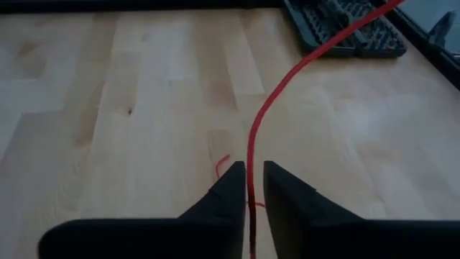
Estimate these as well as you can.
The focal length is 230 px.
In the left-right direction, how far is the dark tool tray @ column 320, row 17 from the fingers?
Right 150 mm.

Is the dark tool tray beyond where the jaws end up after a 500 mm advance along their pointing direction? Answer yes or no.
No.

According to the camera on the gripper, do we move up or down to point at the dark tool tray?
Up.

